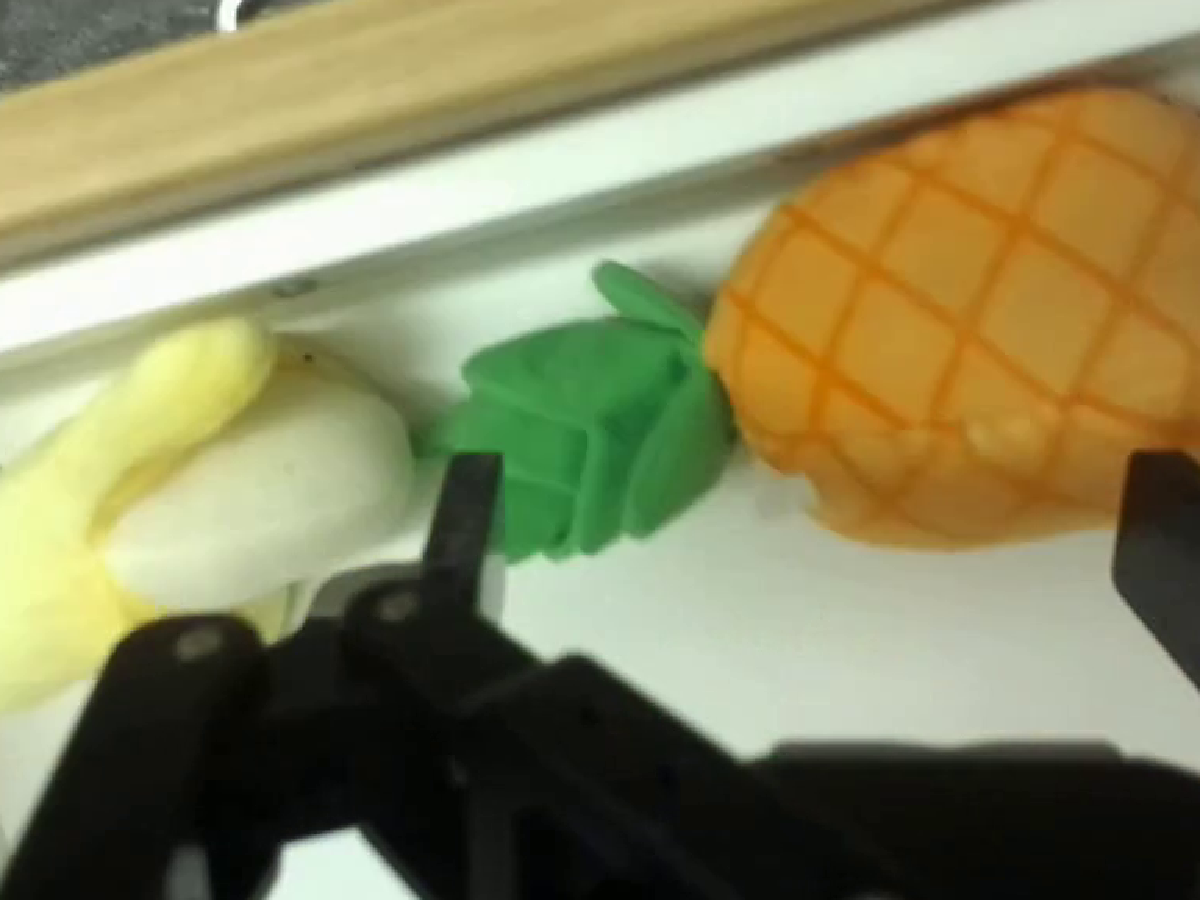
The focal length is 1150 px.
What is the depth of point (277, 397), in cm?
23.7
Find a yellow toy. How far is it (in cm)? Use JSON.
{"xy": [186, 500], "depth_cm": 22.9}
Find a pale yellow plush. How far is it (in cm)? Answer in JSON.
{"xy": [21, 610], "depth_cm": 23.6}
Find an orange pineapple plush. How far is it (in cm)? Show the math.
Pixel: (1007, 313)
Opposite edges: (920, 133), (1097, 523)
Size in the image = sqrt((1097 - 920)^2 + (523 - 133)^2) = 428 px
Physical size: about 7.1 cm
Depth = focal length * physical size / size in the image = 1150 * 7.1 / 428 = 19.1 cm
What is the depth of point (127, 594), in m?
0.23
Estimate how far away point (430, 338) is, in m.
0.28
